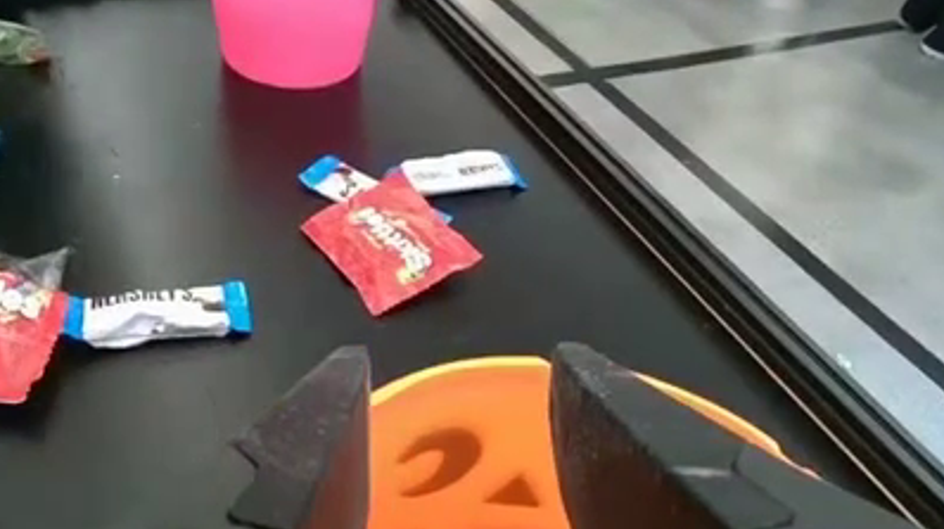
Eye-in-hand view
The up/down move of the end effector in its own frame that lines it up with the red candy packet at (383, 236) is 93 mm down.
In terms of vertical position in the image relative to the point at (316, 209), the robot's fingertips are further down.
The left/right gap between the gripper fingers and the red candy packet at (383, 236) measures 12 mm to the left.
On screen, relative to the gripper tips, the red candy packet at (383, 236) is higher.
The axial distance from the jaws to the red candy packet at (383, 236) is 334 mm.
